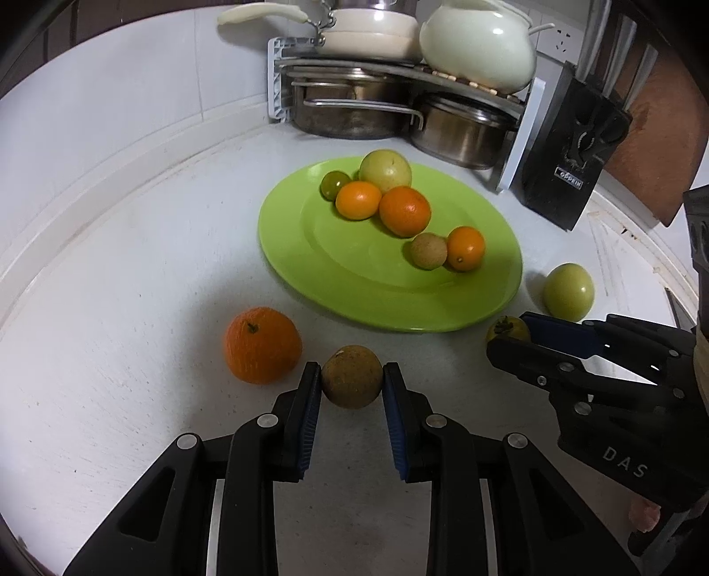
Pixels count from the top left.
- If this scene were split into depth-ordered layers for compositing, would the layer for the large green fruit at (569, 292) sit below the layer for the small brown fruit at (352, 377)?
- Yes
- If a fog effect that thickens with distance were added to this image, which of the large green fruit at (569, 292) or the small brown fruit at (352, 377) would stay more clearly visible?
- The small brown fruit
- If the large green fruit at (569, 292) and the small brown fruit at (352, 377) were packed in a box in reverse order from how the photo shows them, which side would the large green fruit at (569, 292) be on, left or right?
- Left
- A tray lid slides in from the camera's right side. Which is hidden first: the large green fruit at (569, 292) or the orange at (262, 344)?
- The large green fruit
